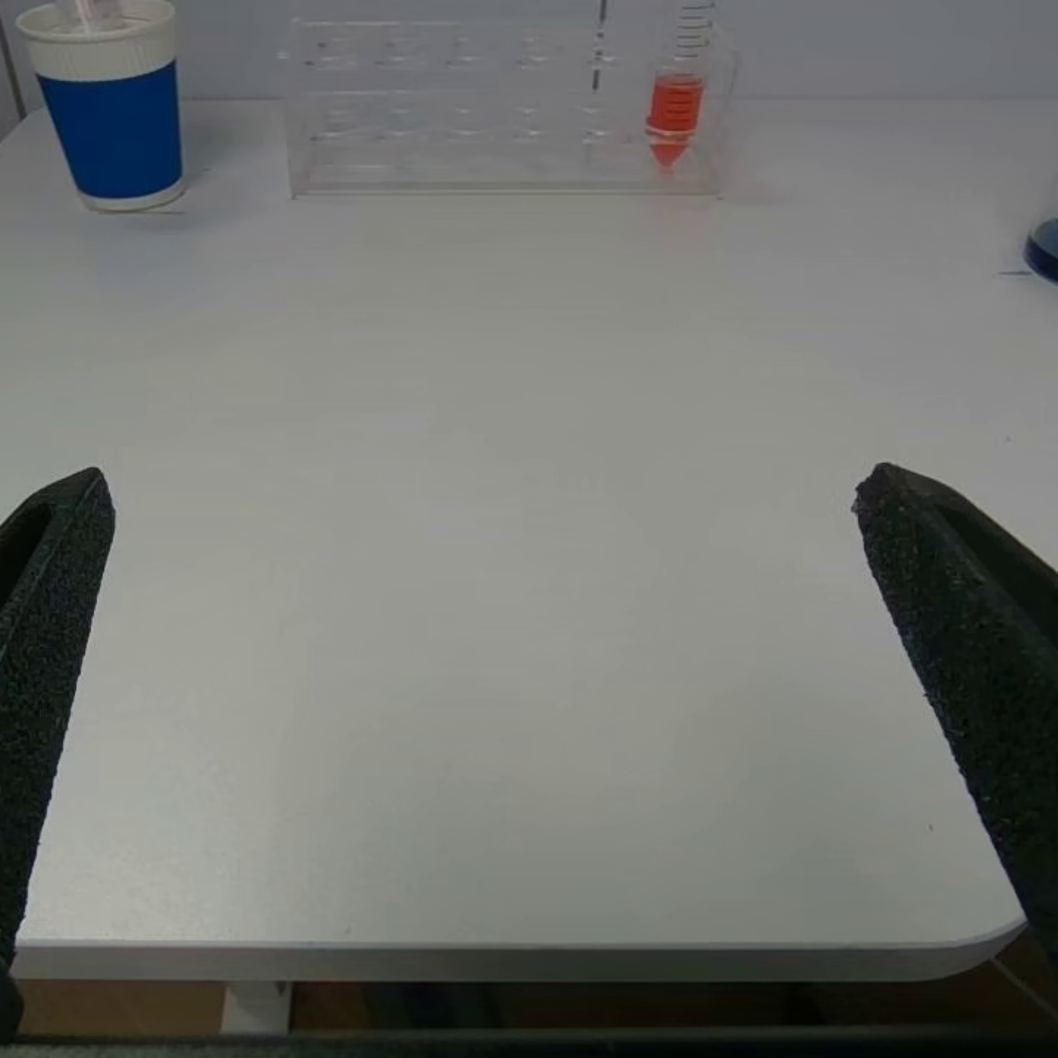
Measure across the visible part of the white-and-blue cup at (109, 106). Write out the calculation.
Physical size ≈ 6.4 cm
Edges: (49, 110), (177, 102)
Size in pixels = √((177 - 49)² + (110 - 102)²) = 128 px
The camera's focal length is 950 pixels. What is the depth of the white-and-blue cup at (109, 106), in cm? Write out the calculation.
Depth = focal length · physical size / size in pixels = 950 · 6.4 / 128 = 47.5 cm
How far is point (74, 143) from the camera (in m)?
0.495
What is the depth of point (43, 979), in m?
0.216
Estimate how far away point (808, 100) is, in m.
0.658
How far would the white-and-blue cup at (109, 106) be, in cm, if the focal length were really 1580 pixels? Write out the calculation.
Depth = focal length · physical size / size in pixels = 1580 · 6.4 / 128 = 79.0 cm
